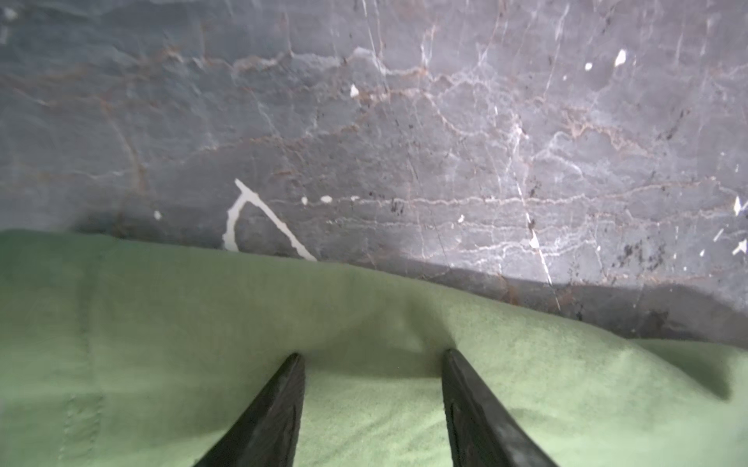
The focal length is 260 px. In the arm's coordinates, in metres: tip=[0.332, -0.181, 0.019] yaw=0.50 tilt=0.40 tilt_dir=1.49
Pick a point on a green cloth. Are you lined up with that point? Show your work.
Green cloth: at (146, 336)
Spot straight below the gripper: (369, 372)
Offset right in the picture ≈ -0.068 m
Offset up in the picture ≈ 0.021 m
Picture right, in the arm's axes = (cos(yaw), sin(yaw)) = (cos(0.50), sin(0.50)) = (0.878, 0.479)
Picture up, in the arm's axes = (-sin(yaw), cos(yaw)) = (-0.479, 0.878)
Move = offset right · picture right + offset up · picture up = -0.068 · (0.878, 0.479) + 0.021 · (-0.479, 0.878) = (-0.070, -0.014) m
Goal = tip + move = (0.332, -0.181) + (-0.070, -0.014) = (0.262, -0.195) m
Distance to move = √((-0.070)² + (-0.014)²) = 0.071 m
Lined up (within 0.02 m)? 0.071 ≥ 0.02, so no
